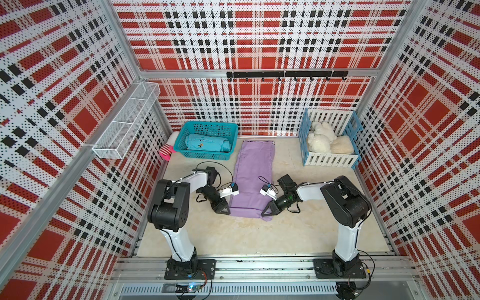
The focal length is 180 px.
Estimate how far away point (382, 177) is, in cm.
93.5
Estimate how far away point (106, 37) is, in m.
0.72
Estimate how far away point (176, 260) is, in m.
0.64
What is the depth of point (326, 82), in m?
0.99
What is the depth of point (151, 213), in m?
0.50
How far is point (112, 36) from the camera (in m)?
0.76
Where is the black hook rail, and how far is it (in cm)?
(328, 74), 90.2 cm
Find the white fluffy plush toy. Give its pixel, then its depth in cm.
(319, 141), 98.1 cm
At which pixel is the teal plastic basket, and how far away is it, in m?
(195, 141), 1.102 m
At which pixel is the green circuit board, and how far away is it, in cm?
(193, 288), 70.2 cm
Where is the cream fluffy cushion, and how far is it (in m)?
(342, 145), 1.068 m
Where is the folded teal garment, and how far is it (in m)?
(193, 142), 1.106 m
